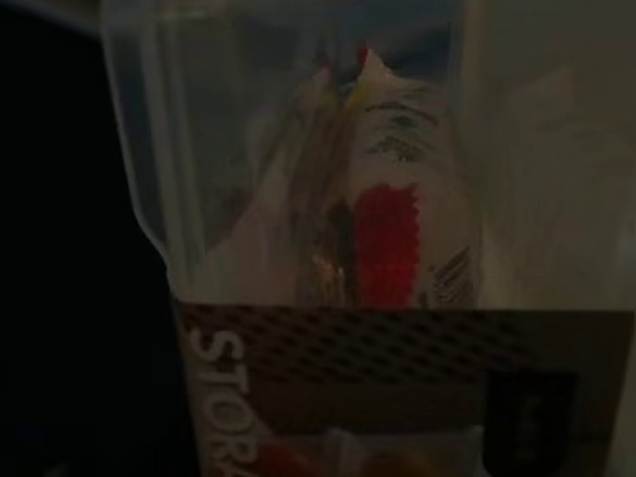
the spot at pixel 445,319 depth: 6.8 cm
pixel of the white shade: white shade not visible
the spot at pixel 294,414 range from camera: 7.0 cm
